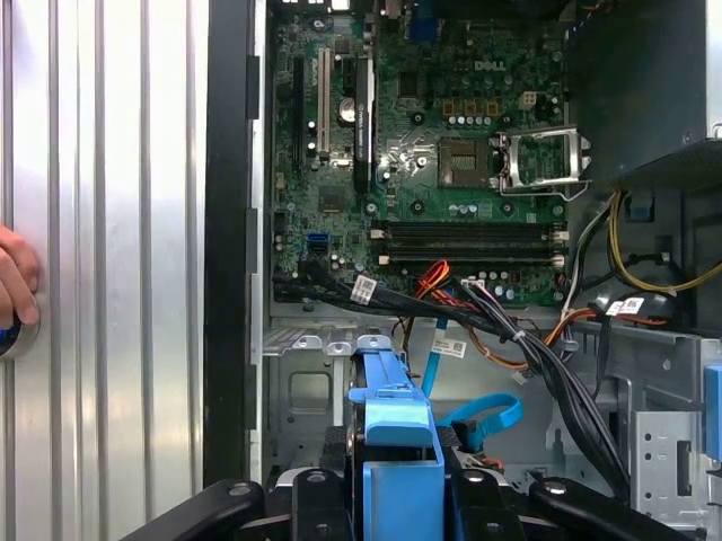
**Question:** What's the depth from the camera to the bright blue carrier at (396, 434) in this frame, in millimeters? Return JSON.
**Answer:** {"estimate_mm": 119}

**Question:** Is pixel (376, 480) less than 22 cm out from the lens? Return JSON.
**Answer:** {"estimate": true}

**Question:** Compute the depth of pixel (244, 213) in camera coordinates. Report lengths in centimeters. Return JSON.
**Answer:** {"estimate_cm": 21.6}

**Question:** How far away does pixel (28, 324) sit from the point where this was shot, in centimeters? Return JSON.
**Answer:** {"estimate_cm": 37.1}

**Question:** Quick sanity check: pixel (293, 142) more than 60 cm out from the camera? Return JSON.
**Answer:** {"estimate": false}

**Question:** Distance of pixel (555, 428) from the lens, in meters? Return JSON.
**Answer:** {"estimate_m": 0.331}

